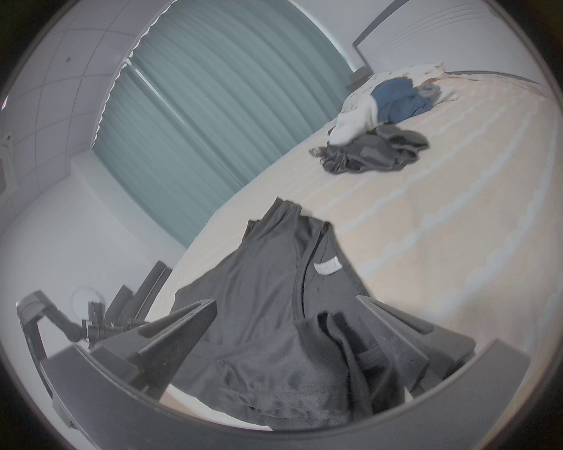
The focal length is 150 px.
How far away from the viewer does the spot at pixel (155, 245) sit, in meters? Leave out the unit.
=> 2.016
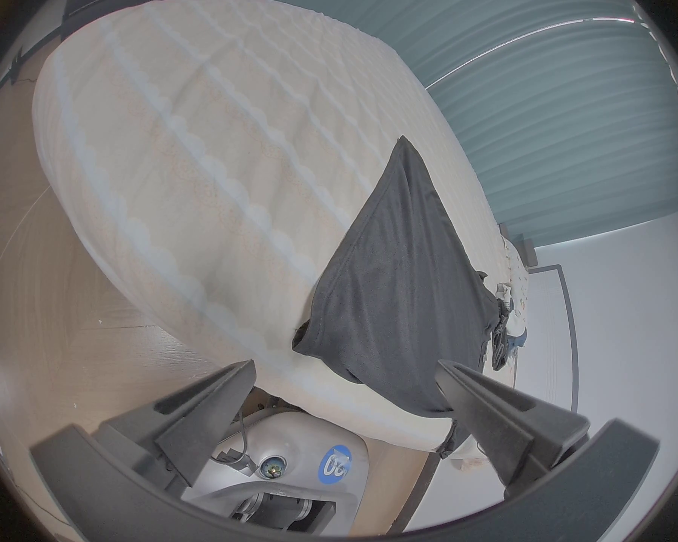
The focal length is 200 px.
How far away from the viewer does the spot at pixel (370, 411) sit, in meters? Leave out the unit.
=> 0.208
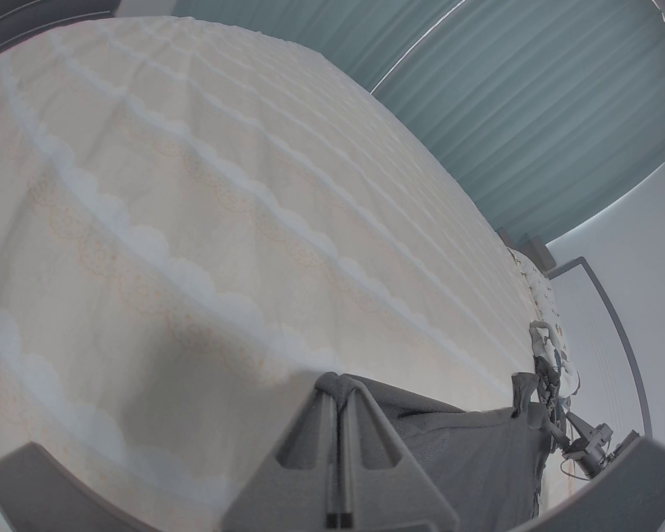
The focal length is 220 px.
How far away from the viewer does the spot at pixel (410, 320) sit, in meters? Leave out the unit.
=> 0.183
